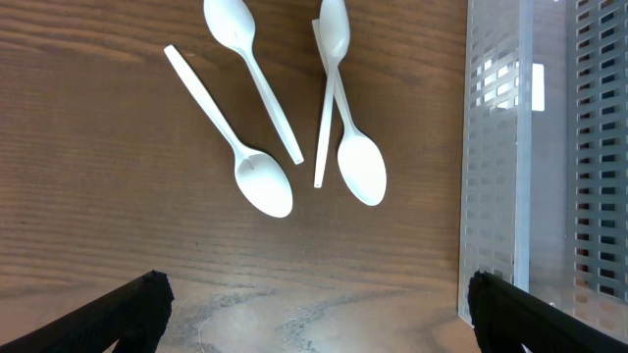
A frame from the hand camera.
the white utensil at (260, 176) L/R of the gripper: Left
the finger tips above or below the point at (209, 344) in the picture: Above
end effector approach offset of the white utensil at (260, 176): 0.16m
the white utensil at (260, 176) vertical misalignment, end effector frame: 0.04m down
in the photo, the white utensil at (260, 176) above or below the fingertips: Above
